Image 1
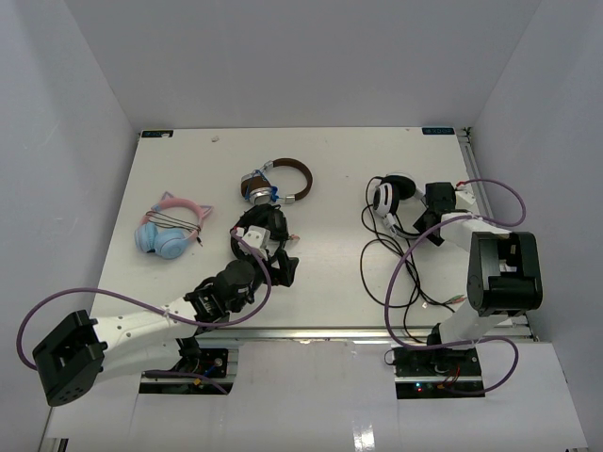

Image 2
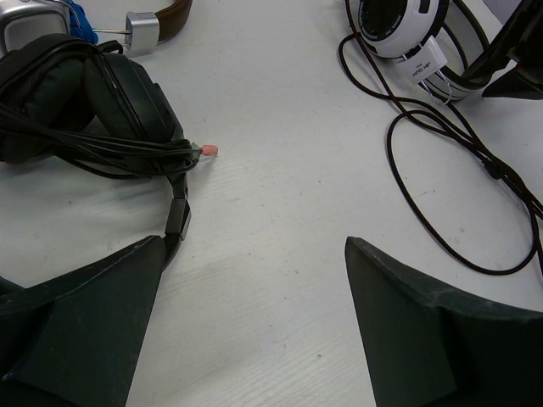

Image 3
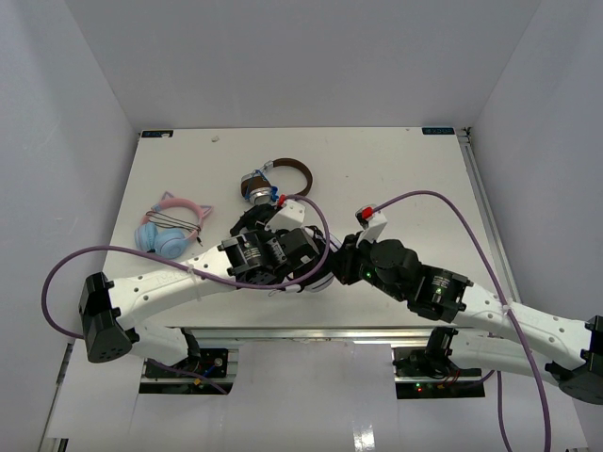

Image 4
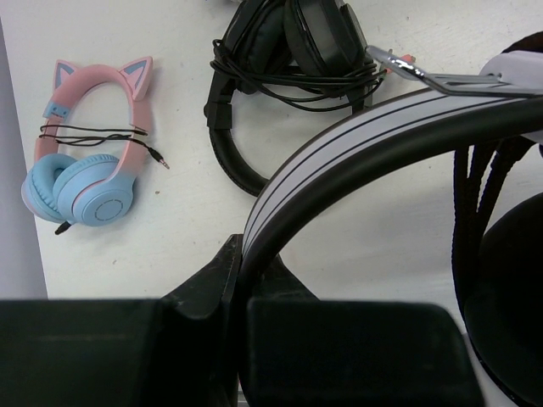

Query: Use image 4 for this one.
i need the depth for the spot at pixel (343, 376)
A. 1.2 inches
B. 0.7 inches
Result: A
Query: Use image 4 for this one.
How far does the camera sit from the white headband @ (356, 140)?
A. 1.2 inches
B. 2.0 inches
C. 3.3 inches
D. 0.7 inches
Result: C
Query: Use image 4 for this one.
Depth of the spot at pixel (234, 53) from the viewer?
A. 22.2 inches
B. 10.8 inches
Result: B
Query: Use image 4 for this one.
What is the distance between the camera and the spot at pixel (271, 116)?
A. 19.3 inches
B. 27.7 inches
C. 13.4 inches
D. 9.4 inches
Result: C
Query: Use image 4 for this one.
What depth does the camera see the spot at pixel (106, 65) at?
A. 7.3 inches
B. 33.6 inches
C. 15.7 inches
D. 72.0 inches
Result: C
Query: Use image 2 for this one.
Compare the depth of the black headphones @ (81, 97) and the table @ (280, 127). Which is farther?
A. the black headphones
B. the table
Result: B
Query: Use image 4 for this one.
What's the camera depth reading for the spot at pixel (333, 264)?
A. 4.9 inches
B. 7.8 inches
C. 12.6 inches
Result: C
